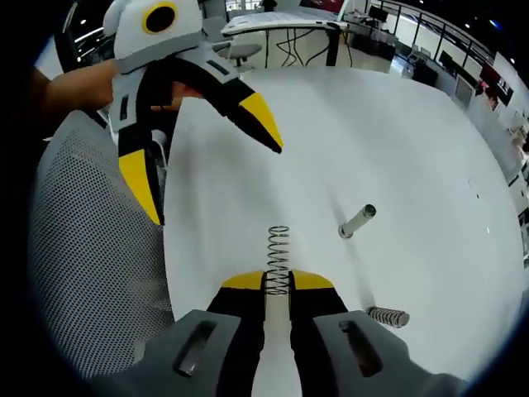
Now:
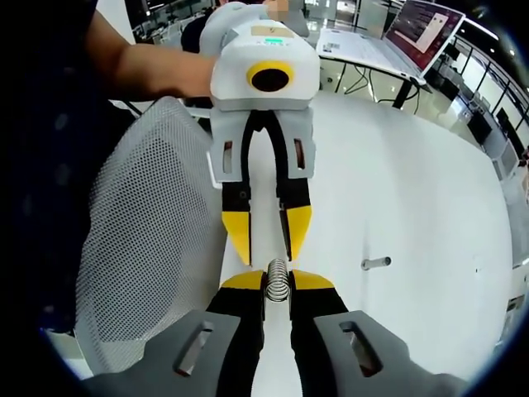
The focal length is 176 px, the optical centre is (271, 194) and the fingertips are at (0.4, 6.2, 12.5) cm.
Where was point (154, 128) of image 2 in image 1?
[64, 144]
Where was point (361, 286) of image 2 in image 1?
[349, 257]
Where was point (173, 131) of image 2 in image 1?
[83, 143]
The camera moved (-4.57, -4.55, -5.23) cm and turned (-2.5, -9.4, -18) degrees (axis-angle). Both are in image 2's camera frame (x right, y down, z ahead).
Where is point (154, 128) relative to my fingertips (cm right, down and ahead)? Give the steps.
Match in image 1: (64, 144)
Lens distortion: too large to triangulate
Depth by eye ≈ 15.3 cm
Right of the camera ≈ -13.0 cm
Down from the camera ≈ -7.3 cm
Offset = (right, down, depth) − fingertips = (-13.0, -7.3, 15.3) − (0.4, 6.2, 12.5) = (-13.4, -13.5, 2.8) cm
Between the fingers? no
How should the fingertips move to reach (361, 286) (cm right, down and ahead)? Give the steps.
Match in image 1: (349, 257)
Lens distortion: too large to triangulate
Depth by eye ≈ 20.1 cm
Right of the camera ≈ 12.9 cm
Down from the camera ≈ 13.1 cm
Offset = (right, down, depth) − fingertips = (12.9, 13.1, 20.1) − (0.4, 6.2, 12.5) = (12.5, 6.9, 7.6) cm
Between the fingers? no
